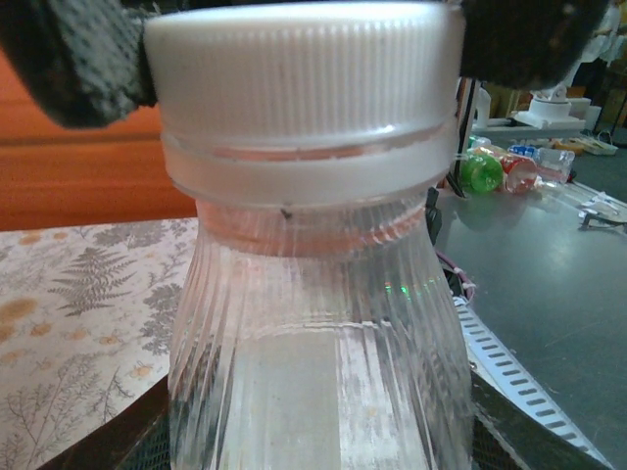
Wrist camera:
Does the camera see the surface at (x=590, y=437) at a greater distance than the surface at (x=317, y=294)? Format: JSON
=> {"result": true}
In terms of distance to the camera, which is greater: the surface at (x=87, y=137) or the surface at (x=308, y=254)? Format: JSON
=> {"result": "surface at (x=87, y=137)"}
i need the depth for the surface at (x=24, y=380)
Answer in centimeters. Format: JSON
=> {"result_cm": 34.1}
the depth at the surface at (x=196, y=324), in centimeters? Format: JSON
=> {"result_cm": 6.9}
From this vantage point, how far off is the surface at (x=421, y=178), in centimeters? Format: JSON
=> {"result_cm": 6.3}
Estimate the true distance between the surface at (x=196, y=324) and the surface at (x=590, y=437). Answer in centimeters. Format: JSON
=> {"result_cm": 36.4}
